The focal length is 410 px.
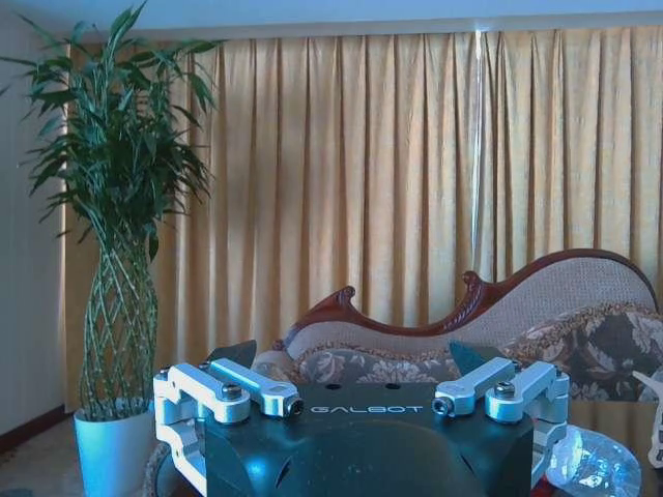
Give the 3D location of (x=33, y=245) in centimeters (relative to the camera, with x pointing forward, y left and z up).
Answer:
(228.8, 169.5, 4.6)

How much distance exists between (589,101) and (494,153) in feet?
2.044

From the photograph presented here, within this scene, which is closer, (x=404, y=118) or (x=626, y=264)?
(x=626, y=264)

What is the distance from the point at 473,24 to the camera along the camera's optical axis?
7.427ft

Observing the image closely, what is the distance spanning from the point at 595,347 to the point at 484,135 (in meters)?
1.337

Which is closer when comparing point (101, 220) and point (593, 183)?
point (101, 220)

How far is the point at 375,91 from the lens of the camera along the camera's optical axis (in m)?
2.403

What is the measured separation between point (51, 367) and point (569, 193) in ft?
10.621

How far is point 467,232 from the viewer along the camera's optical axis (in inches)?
92.70

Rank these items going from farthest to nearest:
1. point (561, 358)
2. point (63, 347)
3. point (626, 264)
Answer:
point (63, 347) → point (626, 264) → point (561, 358)

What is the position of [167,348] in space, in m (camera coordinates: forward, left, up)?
(2.493, 1.017, -0.580)

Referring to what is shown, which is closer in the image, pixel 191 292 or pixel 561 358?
pixel 561 358

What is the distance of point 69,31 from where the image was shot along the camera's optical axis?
7.456 feet

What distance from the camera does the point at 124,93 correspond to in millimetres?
1705

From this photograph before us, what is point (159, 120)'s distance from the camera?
73.41 inches

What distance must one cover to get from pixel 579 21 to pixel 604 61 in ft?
0.940

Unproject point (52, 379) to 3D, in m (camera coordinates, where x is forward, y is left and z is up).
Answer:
(2.441, 1.695, -0.759)

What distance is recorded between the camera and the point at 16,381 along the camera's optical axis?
2198 millimetres

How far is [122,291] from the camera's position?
5.803ft

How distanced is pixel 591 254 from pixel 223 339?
1.983m

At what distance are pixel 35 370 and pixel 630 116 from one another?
3.703m

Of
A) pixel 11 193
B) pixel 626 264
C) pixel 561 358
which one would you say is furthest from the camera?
pixel 11 193

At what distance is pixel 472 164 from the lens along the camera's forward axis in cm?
234.7
